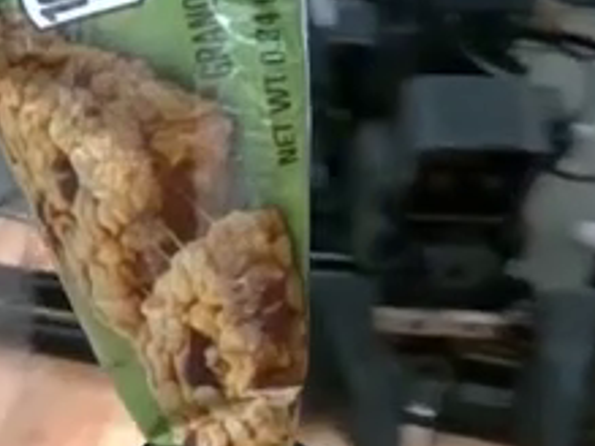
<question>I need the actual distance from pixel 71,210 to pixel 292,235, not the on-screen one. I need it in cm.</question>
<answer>About 2.1 centimeters.</answer>
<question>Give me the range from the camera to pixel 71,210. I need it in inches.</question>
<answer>About 3.2 inches.</answer>
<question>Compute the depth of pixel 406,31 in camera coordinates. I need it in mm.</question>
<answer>About 369 millimeters.</answer>
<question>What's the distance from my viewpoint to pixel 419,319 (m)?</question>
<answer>About 0.351 meters.</answer>
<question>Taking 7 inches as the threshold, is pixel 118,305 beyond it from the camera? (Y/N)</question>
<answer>N.</answer>
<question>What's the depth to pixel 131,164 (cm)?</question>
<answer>About 8.1 centimeters.</answer>
